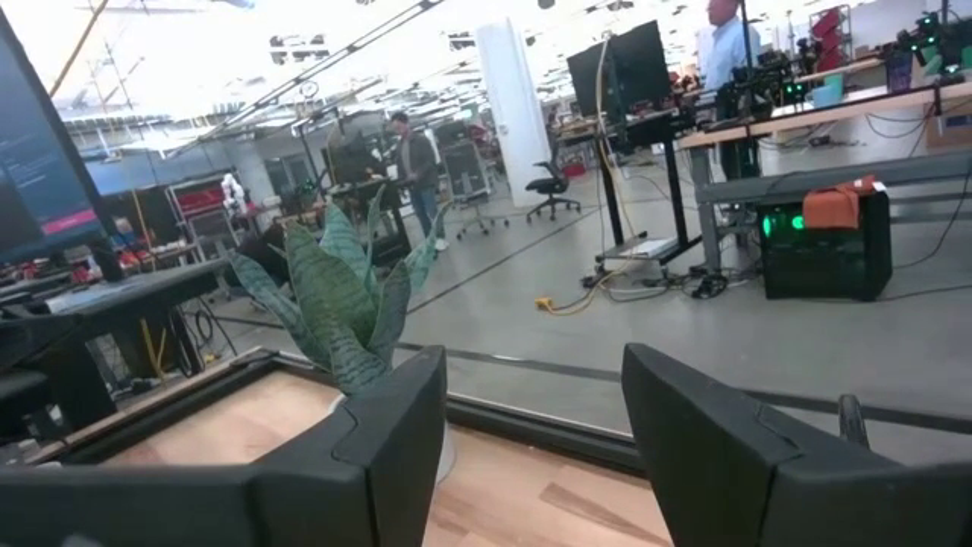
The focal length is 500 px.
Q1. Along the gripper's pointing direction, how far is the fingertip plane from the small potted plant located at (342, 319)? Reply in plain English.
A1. The small potted plant located at (342, 319): 238mm.

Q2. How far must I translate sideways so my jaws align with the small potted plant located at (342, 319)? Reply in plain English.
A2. For the small potted plant located at (342, 319): 119mm to the left.

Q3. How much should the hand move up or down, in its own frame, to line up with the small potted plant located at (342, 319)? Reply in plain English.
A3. The up/down move of the end effector in its own frame that lines it up with the small potted plant located at (342, 319) is 103mm down.

